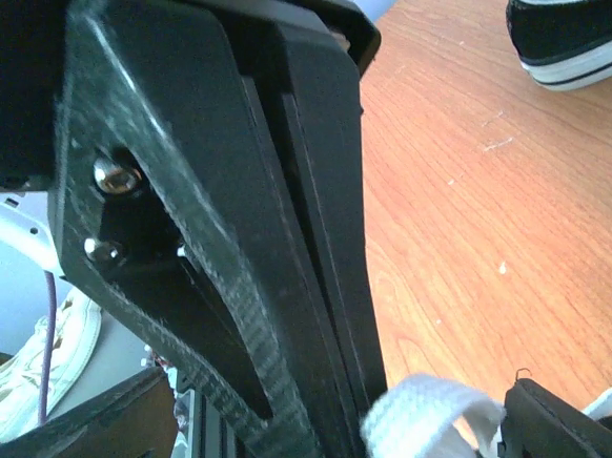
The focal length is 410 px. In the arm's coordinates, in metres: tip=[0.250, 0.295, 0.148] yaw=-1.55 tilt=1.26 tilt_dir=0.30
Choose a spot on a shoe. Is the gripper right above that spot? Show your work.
Shoe: at (571, 42)
Going straight down, the gripper lands at: (341, 397)
Offset right in the image ~ 0.098 m
Offset up in the image ~ 0.228 m
Image right, in the arm's axes = (cos(yaw), sin(yaw)) = (cos(-1.55), sin(-1.55)) = (0.021, -1.000)
Image up, in the arm's axes = (-sin(yaw), cos(yaw)) = (1.000, 0.021)
Move = offset right * image right + offset up * image up = 0.098 * (0.021, -1.000) + 0.228 * (1.000, 0.021) = (0.230, -0.093) m
Target = tip + move = (0.250, 0.295) + (0.230, -0.093) = (0.480, 0.202) m
Length of the move = sqrt(0.230**2 + (-0.093)**2) = 0.248 m
Lined up (within 0.02 m)? 0.248 >= 0.02, so no
